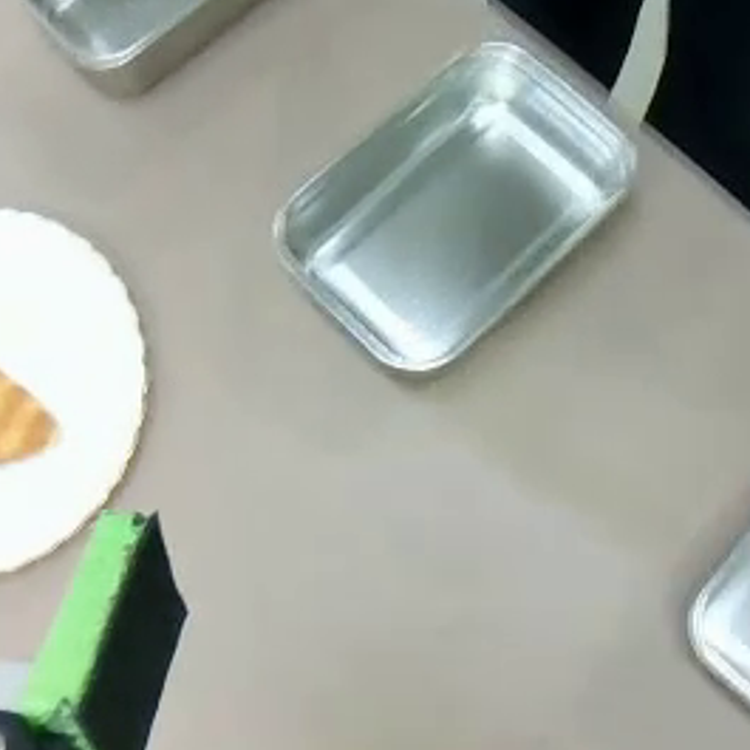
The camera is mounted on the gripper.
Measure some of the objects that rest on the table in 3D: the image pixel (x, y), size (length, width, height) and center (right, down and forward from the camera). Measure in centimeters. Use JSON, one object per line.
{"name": "silver metal tray", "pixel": [423, 236], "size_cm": [18.2, 12.1, 4.8], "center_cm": [4.6, -9.6, 57.0]}

